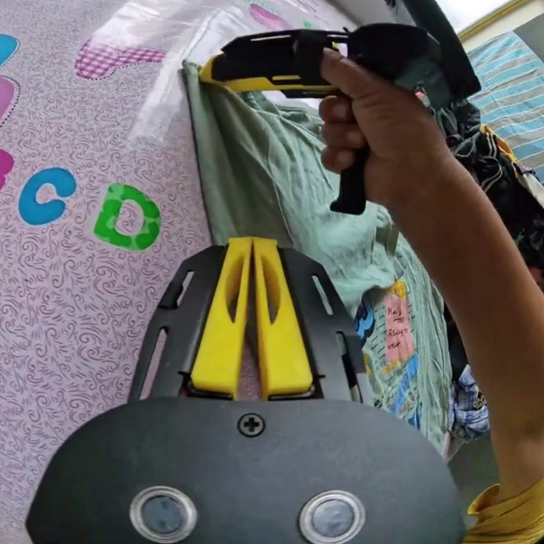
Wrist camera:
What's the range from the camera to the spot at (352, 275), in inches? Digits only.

10

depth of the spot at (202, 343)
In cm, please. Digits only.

7

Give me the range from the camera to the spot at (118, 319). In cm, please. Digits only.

12

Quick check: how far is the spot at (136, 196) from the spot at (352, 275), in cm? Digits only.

22

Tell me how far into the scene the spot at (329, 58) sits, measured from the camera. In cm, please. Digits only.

10

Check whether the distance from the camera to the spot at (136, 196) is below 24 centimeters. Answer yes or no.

Yes

